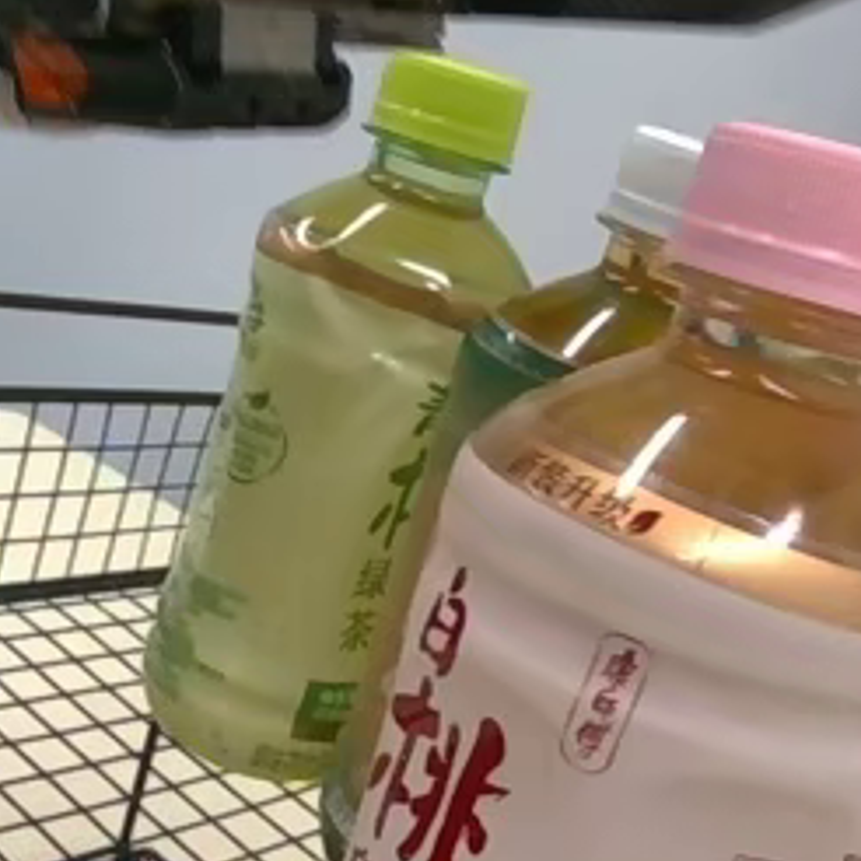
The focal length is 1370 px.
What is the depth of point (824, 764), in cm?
14.1
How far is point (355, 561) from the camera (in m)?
0.282
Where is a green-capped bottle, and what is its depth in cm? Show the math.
Position in the image: (383, 264)
Opposite edges: (201, 755), (466, 69)
Apparent span = sqrt((466 - 201)**2 + (755 - 69)**2) = 735 px
True span ~ 15.5 cm
Depth = focal length * true span / apparent span = 1370 * 15.5 / 735 = 28.9 cm
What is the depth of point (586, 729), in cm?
14.4
